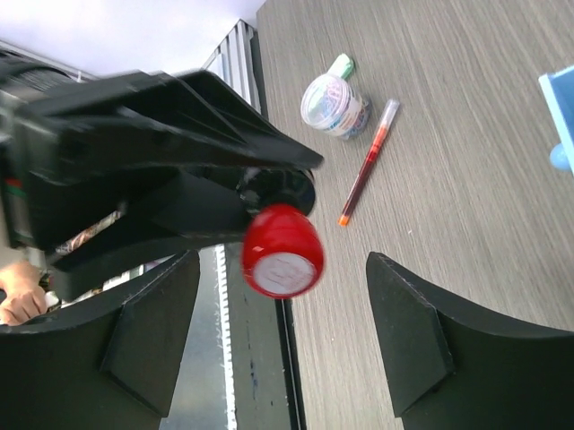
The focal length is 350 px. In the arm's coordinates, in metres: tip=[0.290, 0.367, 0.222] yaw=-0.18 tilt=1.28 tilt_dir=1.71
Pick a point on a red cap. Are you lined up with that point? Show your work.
Red cap: at (282, 251)
Going straight down, the gripper lands at: (281, 256)
Gap right in the picture ~ 0.011 m
Gap up in the picture ~ 0.000 m
Picture right, in the arm's axes = (cos(yaw), sin(yaw)) = (cos(-0.18), sin(-0.18)) = (0.984, -0.179)
Picture up, in the arm's axes = (-sin(yaw), cos(yaw)) = (0.179, 0.984)
Move = gap right * picture right + gap up * picture up = 0.011 * (0.984, -0.179) + 0.000 * (0.179, 0.984) = (0.011, -0.002) m
New position = tip + move = (0.290, 0.367) + (0.011, -0.002) = (0.301, 0.365) m
Length of the move = sqrt(0.011**2 + (-0.002)**2) = 0.011 m
Lined up (within 0.02 m)? 0.011 < 0.02, so yes
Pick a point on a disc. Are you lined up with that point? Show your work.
Disc: at (334, 105)
Going straight down, the gripper lands at: (281, 256)
Gap right in the picture ~ -0.091 m, ignoring height (the point only appears right of the landing spot because of the viewpoint)
Gap up in the picture ~ 0.188 m
Picture right, in the arm's axes = (cos(yaw), sin(yaw)) = (cos(-0.18), sin(-0.18)) = (0.984, -0.179)
Picture up, in the arm's axes = (-sin(yaw), cos(yaw)) = (0.179, 0.984)
Move = gap right * picture right + gap up * picture up = -0.091 * (0.984, -0.179) + 0.188 * (0.179, 0.984) = (-0.056, 0.201) m
New position = tip + move = (0.290, 0.367) + (-0.056, 0.201) = (0.234, 0.568) m
Length of the move = sqrt((-0.056)**2 + 0.201**2) = 0.209 m
Lined up (within 0.02 m)? 0.209 >= 0.02, so no
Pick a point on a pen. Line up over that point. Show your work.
Pen: at (365, 165)
Going straight down, the gripper lands at: (281, 256)
Gap right in the picture ~ -0.083 m, ignoring height (the point only appears right of the landing spot because of the viewpoint)
Gap up in the picture ~ 0.129 m
Picture right, in the arm's axes = (cos(yaw), sin(yaw)) = (cos(-0.18), sin(-0.18)) = (0.984, -0.179)
Picture up, in the arm's axes = (-sin(yaw), cos(yaw)) = (0.179, 0.984)
Move = gap right * picture right + gap up * picture up = -0.083 * (0.984, -0.179) + 0.129 * (0.179, 0.984) = (-0.059, 0.142) m
New position = tip + move = (0.290, 0.367) + (-0.059, 0.142) = (0.231, 0.509) m
Length of the move = sqrt((-0.059)**2 + 0.142**2) = 0.154 m
Lined up before moving (within 0.02 m)? 0.154 >= 0.02, so no
